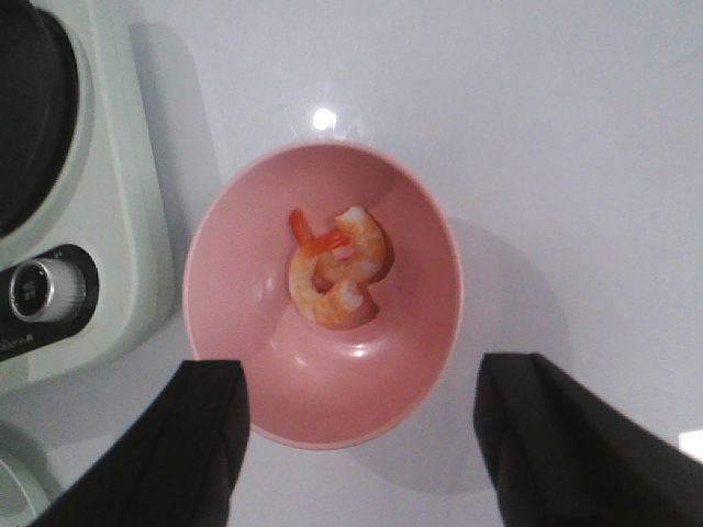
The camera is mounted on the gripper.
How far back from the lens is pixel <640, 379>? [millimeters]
Estimated at 233 mm.
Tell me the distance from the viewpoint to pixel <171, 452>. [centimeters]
Depth: 7.7 cm.
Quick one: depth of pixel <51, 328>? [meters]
I'd estimate 0.288 m.
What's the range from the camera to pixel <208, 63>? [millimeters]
346 mm, roughly.
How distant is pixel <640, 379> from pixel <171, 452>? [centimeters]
It's about 21.8 cm.
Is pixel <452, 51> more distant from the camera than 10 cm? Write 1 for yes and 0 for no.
1
